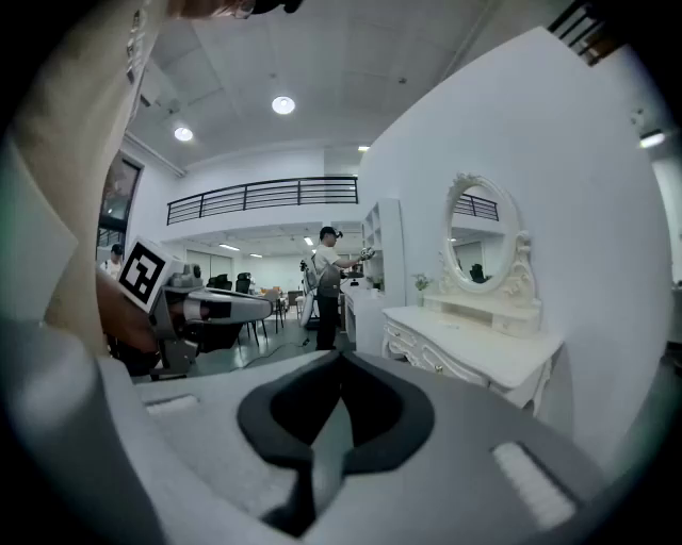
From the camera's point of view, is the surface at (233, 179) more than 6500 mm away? No
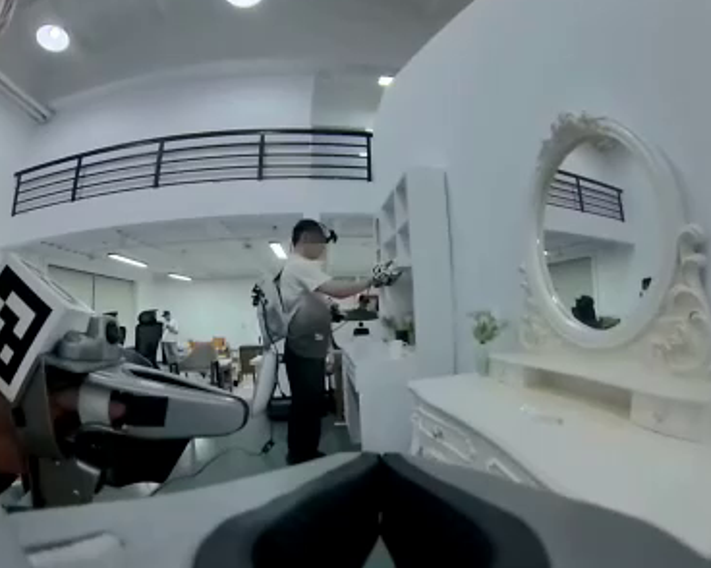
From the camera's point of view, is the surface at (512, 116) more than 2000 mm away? No
